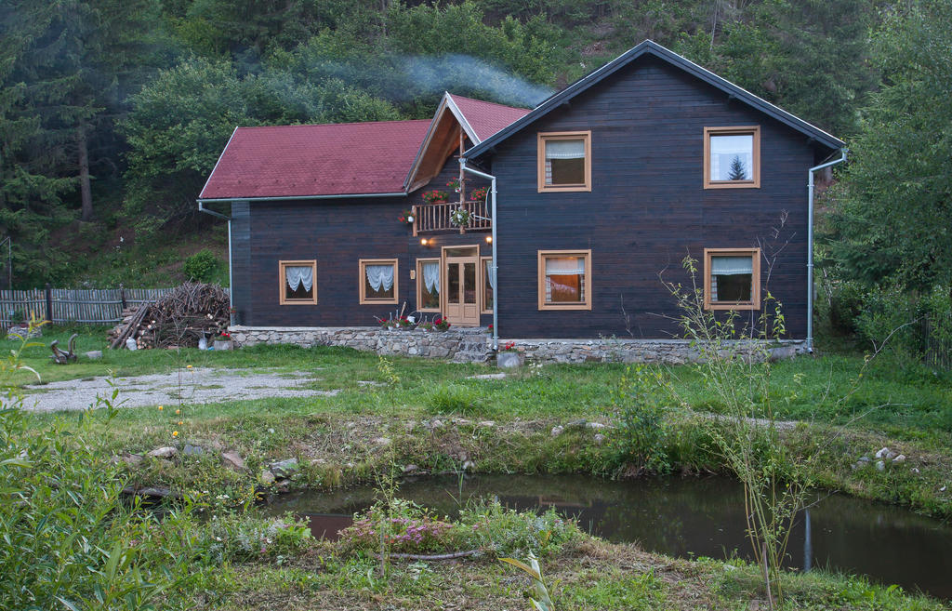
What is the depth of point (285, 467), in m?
9.250
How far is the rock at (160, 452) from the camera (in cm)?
900.0
